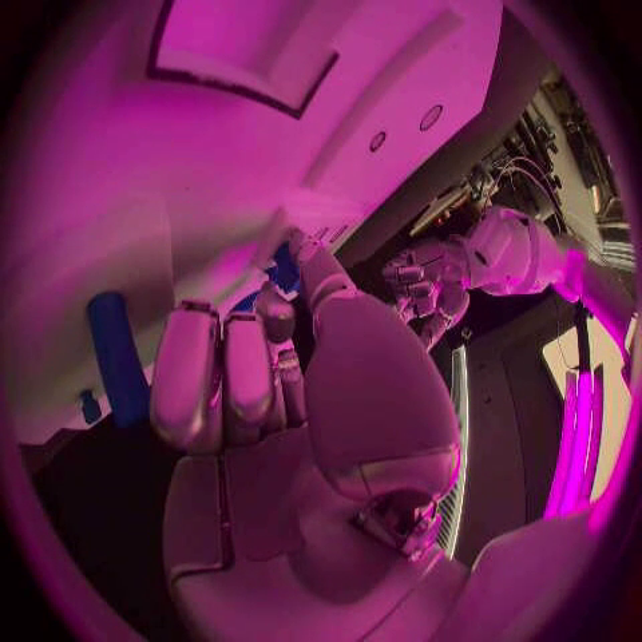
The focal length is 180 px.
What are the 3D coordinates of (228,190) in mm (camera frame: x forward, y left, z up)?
(62, 36, 43)

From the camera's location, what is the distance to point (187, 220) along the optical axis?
5.7 centimetres

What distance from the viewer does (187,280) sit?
0.282 ft

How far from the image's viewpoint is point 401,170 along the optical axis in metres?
0.136

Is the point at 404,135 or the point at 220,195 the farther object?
the point at 404,135

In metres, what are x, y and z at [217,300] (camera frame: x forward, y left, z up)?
(0.137, 0.083, 0.014)

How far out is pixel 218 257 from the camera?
3.69 inches

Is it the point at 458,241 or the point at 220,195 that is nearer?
the point at 220,195

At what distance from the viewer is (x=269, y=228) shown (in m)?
0.106

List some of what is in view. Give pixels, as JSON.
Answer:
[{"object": "blue cylinder", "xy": [118, 359]}]

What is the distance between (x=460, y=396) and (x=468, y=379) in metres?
0.242

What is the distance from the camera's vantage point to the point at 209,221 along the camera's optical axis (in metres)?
0.067

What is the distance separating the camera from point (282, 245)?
0.126m

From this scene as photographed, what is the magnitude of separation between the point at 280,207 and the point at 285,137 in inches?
1.59

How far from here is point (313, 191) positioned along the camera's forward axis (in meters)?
0.099

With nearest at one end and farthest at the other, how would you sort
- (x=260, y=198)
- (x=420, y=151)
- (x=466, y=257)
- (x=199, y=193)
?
(x=199, y=193), (x=260, y=198), (x=420, y=151), (x=466, y=257)

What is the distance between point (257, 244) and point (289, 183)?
0.139 feet

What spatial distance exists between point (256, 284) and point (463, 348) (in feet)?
10.566
